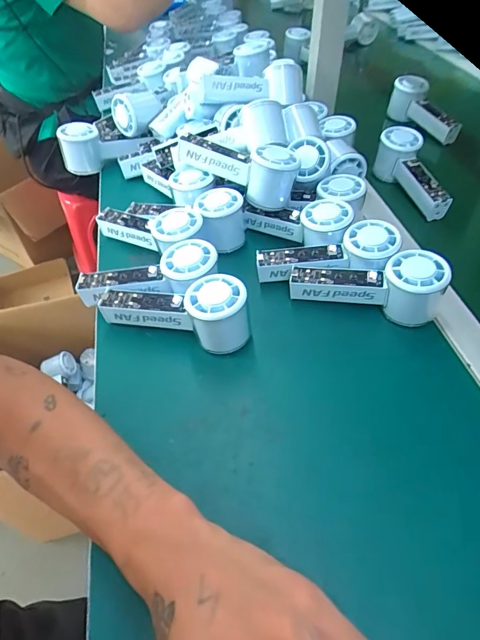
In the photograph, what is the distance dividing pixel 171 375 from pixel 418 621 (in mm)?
268

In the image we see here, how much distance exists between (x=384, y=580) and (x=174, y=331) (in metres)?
0.272

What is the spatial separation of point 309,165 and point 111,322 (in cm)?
29.4

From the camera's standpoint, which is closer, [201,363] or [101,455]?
[101,455]

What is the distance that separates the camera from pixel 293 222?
47.0 centimetres

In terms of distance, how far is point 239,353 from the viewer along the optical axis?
397mm

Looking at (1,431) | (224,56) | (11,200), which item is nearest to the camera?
(1,431)

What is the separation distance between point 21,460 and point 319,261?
0.324m

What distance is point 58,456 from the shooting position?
285 millimetres

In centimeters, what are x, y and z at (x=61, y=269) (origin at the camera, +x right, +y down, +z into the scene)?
(-68.4, -19.5, 153.1)

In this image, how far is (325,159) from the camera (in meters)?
0.481

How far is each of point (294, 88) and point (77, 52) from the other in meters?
0.541

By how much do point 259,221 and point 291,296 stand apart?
0.120 m

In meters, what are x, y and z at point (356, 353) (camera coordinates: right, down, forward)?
(0.116, 0.034, 0.399)

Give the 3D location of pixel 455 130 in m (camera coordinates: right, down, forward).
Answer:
(0.342, -0.302, 0.636)

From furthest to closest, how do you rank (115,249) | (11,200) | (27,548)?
(11,200) → (27,548) → (115,249)

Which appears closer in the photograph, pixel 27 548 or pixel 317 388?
pixel 317 388

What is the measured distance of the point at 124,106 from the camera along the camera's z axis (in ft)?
1.921

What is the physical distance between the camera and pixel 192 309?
14.26 inches

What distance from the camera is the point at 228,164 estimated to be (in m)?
0.479

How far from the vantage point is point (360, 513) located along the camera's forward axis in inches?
12.00

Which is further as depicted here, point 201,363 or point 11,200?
point 11,200

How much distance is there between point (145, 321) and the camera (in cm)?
40.6
